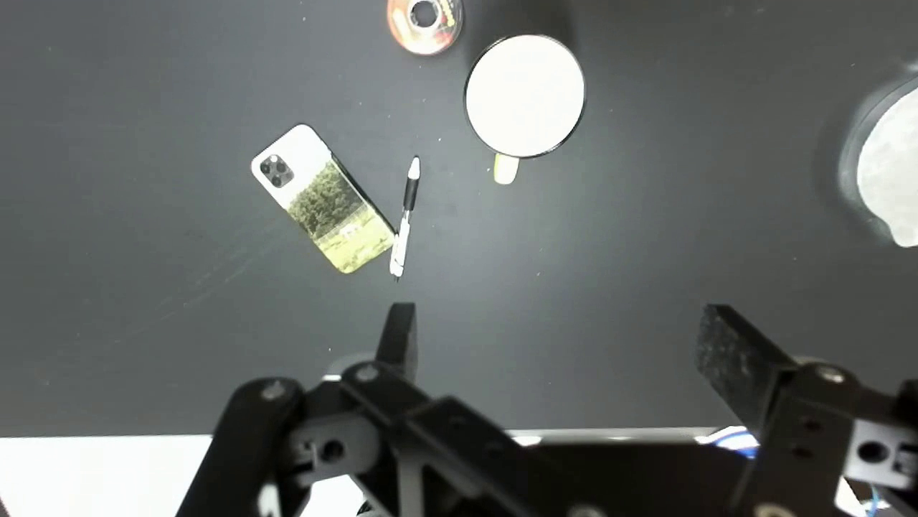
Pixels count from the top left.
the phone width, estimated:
75 millimeters
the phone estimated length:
150 millimeters
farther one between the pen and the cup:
the pen
